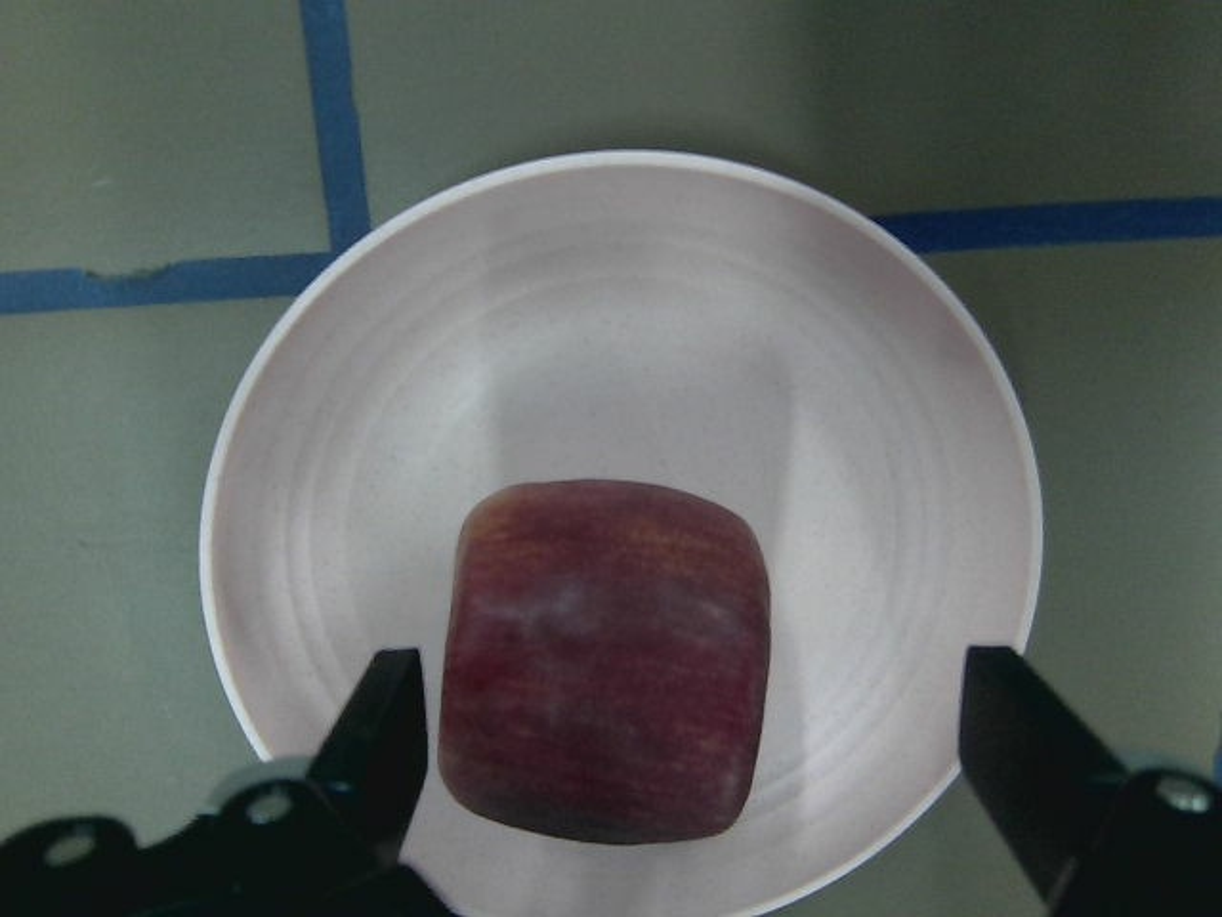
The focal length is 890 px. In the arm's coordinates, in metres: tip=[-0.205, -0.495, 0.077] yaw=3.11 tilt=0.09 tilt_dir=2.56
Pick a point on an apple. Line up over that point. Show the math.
Apple: at (602, 688)
Spot straight below the gripper: (690, 671)
Error right in the image: about -0.016 m
Error up in the image: about -0.003 m
Image right, in the arm's axes = (cos(yaw), sin(yaw)) = (cos(3.11), sin(3.11)) = (-1.000, 0.032)
Image up, in the arm's axes = (-sin(yaw), cos(yaw)) = (-0.032, -1.000)
Move = error right * image right + error up * image up = -0.016 * (-1.000, 0.032) + (-0.003) * (-0.032, -1.000) = (0.016, 0.002) m
Goal = tip + move = (-0.205, -0.495) + (0.016, 0.002) = (-0.189, -0.493) m
Length of the move = sqrt(0.016^2 + 0.002^2) = 0.016 m
Lined up to begin with (within 0.02 m)? 0.016 < 0.02, so yes
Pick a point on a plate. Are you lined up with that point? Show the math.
Plate: at (631, 325)
Spot straight below the gripper: (690, 671)
Error right in the image: about -0.006 m
Error up in the image: about 0.054 m
Image right, in the arm's axes = (cos(yaw), sin(yaw)) = (cos(3.11), sin(3.11)) = (-1.000, 0.032)
Image up, in the arm's axes = (-sin(yaw), cos(yaw)) = (-0.032, -1.000)
Move = error right * image right + error up * image up = -0.006 * (-1.000, 0.032) + 0.054 * (-0.032, -1.000) = (0.004, -0.054) m
Goal = tip + move = (-0.205, -0.495) + (0.004, -0.054) = (-0.201, -0.549) m
Length of the move = sqrt(0.004^2 + (-0.054)^2) = 0.054 m
Lined up (within 0.02 m)? 0.054 >= 0.02, so no
